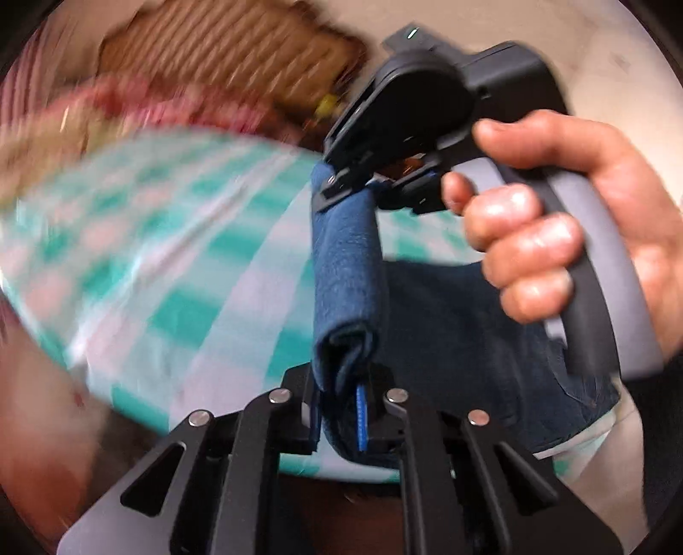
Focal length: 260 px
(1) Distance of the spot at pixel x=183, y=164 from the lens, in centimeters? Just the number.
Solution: 38.6
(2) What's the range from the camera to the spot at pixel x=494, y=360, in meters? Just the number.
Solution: 0.252
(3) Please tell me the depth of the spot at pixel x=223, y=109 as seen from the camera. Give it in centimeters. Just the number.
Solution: 79.1
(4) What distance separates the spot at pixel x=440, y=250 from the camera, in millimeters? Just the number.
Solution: 424
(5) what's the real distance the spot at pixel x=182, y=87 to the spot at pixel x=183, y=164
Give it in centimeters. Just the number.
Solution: 105.5
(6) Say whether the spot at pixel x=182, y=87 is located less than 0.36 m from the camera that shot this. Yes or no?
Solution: No.
